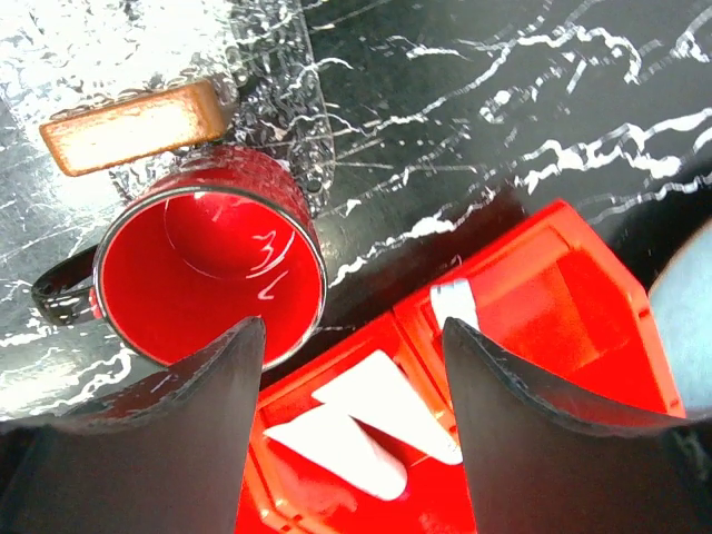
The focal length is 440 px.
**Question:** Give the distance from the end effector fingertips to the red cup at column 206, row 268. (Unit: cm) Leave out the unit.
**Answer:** 12.6

